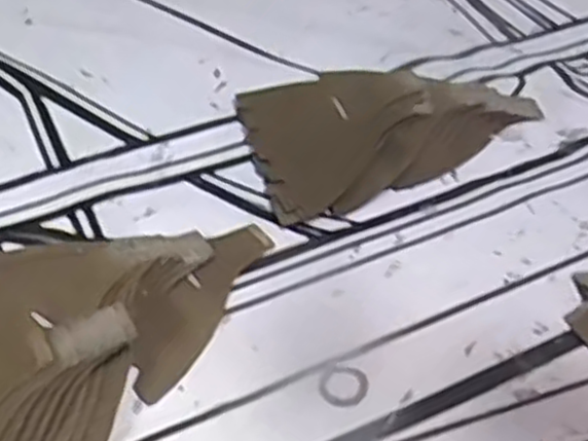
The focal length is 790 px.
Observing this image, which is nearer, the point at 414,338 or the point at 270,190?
the point at 414,338

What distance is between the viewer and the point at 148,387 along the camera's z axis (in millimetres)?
487

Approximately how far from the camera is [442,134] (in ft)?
2.005

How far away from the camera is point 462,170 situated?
60.7 cm

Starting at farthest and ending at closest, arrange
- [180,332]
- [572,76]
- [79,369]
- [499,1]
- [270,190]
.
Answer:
1. [499,1]
2. [572,76]
3. [270,190]
4. [180,332]
5. [79,369]

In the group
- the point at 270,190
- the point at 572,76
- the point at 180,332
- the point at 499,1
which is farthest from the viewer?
the point at 499,1

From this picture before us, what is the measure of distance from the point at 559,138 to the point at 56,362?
41.1 centimetres

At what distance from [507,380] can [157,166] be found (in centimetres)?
30.8

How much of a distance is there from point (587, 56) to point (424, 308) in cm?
30.8

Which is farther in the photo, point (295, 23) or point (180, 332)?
point (295, 23)

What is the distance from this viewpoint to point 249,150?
2.058 feet

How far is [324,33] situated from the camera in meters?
0.728

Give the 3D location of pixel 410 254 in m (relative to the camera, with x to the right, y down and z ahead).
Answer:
(0.082, 0.024, 0.553)

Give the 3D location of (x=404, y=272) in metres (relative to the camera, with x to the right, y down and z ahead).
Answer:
(0.077, 0.036, 0.542)

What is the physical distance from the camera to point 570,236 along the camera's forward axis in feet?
1.849

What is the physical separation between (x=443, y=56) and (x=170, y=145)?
10.04 inches

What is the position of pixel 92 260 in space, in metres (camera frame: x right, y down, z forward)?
(-0.132, 0.026, 0.520)

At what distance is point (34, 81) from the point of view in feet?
2.244

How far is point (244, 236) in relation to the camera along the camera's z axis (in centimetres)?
56.9

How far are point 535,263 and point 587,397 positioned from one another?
0.105 meters

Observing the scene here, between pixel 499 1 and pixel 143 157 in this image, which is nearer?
pixel 143 157

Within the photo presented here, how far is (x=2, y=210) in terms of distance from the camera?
1.938 feet

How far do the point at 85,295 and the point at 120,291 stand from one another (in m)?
0.021
